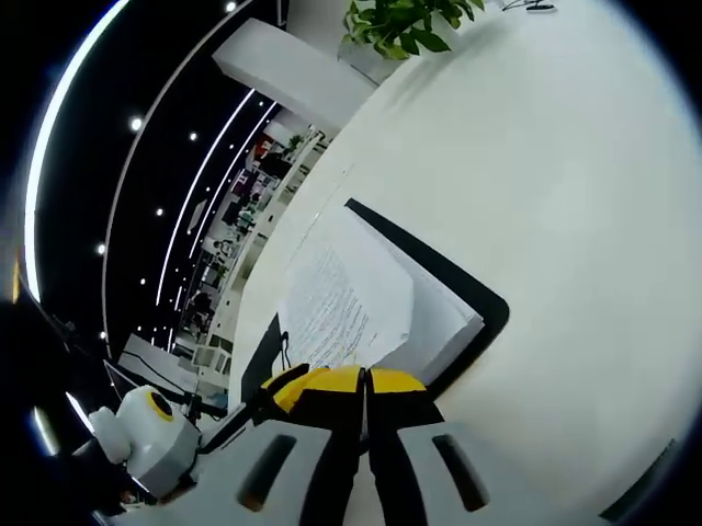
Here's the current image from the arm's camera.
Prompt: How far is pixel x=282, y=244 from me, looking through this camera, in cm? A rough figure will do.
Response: 70 cm.

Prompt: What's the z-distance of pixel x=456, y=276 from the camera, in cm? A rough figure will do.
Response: 15 cm.

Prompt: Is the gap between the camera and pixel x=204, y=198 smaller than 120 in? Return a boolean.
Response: False

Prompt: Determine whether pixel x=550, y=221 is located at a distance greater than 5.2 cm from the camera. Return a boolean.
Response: True

